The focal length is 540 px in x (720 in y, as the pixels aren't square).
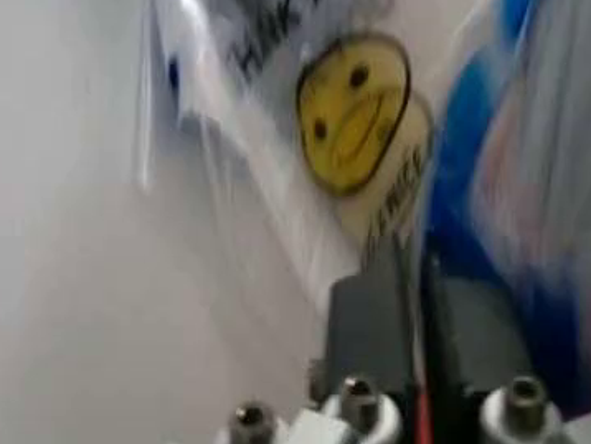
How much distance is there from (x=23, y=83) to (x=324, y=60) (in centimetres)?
20.9

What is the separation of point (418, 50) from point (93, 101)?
243 millimetres

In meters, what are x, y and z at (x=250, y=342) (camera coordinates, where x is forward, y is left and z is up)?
(0.398, 0.032, -0.067)

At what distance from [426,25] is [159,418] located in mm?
297

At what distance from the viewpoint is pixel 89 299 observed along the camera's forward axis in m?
0.357

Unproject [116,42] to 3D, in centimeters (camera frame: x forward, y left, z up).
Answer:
(38.4, 11.8, 9.0)

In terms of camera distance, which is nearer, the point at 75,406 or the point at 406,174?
the point at 75,406

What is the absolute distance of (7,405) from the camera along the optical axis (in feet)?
1.089

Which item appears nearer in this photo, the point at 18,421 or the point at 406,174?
the point at 18,421

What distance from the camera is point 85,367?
1.154 feet

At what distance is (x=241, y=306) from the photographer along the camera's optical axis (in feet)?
1.309

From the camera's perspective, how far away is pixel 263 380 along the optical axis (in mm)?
400

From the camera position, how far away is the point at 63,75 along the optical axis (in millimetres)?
367

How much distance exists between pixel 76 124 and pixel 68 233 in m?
0.053

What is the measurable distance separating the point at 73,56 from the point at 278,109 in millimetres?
135

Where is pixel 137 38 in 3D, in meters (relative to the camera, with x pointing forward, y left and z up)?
(0.390, 0.106, 0.094)

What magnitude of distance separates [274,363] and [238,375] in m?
0.029

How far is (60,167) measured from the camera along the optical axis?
0.360 m

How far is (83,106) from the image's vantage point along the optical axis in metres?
0.370

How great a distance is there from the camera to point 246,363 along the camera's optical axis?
39.6 centimetres
